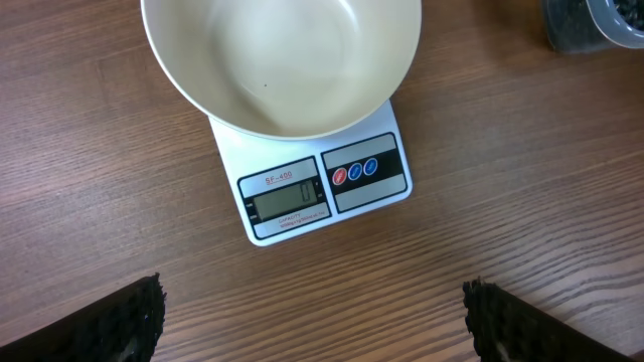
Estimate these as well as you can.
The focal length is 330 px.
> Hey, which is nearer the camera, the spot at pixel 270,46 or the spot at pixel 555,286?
the spot at pixel 270,46
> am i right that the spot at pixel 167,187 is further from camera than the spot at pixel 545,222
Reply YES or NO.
NO
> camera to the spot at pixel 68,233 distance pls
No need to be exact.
27 cm
